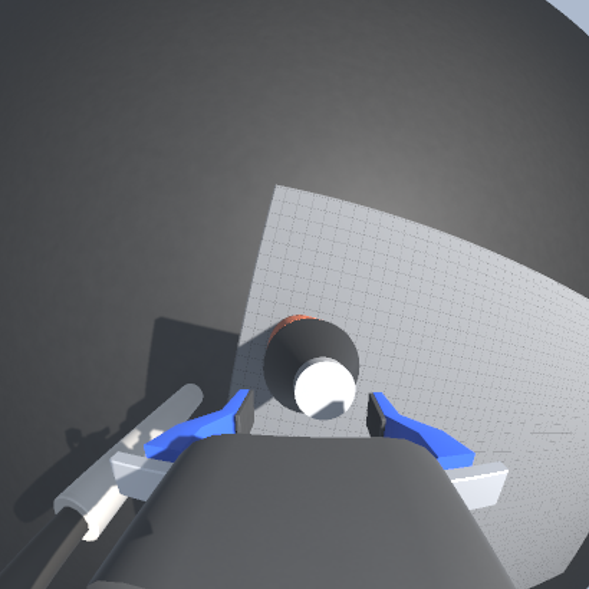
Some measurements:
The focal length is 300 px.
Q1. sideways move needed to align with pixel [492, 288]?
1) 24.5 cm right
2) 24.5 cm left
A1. 1

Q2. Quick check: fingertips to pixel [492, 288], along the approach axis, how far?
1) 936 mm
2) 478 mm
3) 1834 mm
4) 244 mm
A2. 4

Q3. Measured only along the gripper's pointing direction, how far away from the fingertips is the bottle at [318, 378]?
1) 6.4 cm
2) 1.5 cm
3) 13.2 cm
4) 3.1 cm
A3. 2

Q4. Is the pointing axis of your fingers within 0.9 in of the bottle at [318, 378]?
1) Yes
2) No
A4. 1

